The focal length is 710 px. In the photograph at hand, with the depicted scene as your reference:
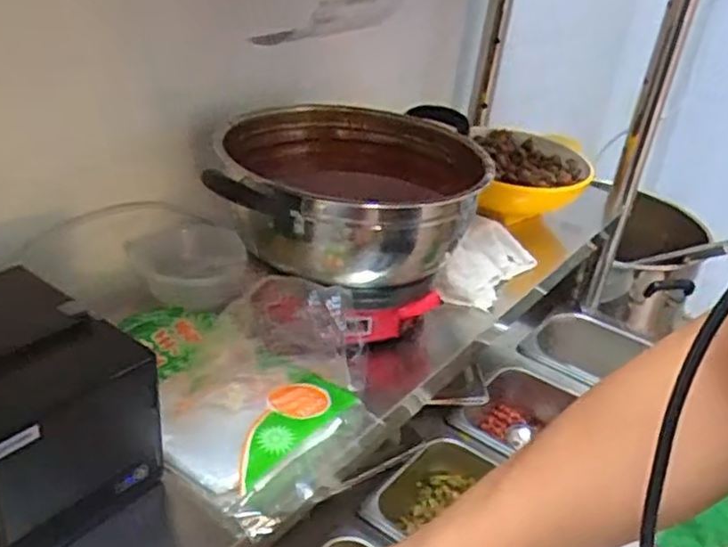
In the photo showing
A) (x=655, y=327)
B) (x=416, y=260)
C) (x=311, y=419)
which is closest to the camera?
(x=311, y=419)

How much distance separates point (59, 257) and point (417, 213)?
0.324m

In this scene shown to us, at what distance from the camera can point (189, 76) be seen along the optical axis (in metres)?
0.634

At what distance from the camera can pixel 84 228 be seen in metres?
0.645

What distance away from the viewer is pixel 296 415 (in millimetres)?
564

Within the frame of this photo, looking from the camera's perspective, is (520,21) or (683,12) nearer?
(683,12)

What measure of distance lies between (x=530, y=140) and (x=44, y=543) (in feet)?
2.543

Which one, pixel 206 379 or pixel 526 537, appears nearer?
pixel 526 537

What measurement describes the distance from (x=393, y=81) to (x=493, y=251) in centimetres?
43.1

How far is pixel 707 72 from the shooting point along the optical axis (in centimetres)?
179.3

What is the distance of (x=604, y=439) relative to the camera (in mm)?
390

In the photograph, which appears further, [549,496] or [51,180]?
[51,180]

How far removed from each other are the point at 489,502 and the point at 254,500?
0.563ft

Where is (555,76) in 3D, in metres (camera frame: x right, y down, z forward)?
(0.425, -0.437, 1.570)

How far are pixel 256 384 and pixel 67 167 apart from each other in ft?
0.762

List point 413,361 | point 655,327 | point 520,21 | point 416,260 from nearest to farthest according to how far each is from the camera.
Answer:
point 416,260 → point 413,361 → point 655,327 → point 520,21

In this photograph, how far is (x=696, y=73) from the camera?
1781 mm

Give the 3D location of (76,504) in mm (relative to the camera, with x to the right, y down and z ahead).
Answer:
(-184, 148, 454)

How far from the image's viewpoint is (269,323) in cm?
55.9

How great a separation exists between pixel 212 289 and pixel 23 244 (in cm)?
16.4

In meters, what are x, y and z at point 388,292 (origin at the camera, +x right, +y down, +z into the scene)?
(0.022, 0.017, 0.631)

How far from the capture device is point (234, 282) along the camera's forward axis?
0.668 meters

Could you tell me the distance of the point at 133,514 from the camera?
19.40 inches
